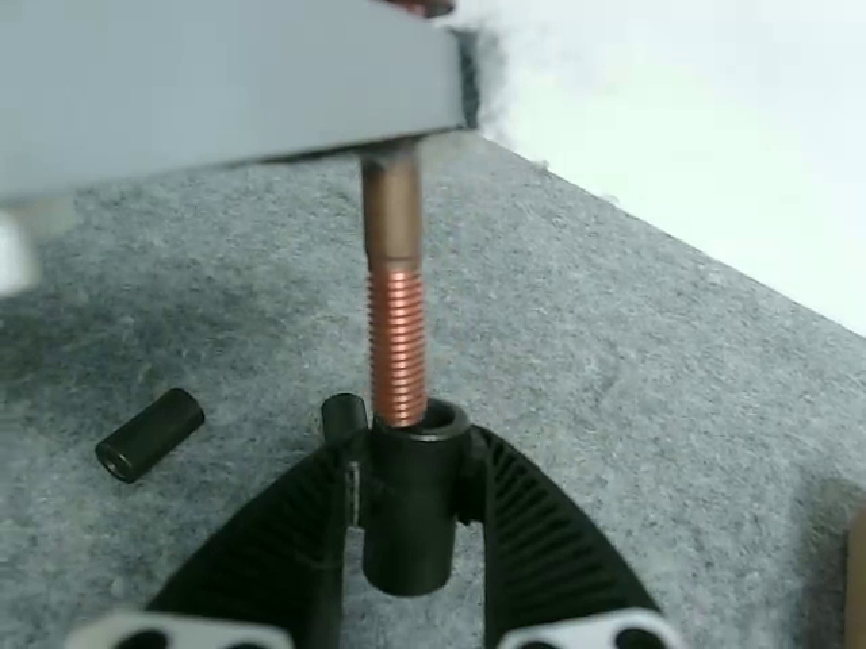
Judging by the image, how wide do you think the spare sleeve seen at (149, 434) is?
about 1.7 cm

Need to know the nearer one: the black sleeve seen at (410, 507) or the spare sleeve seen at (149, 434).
the black sleeve

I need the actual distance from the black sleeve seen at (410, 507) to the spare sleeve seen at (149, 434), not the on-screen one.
about 14.0 cm

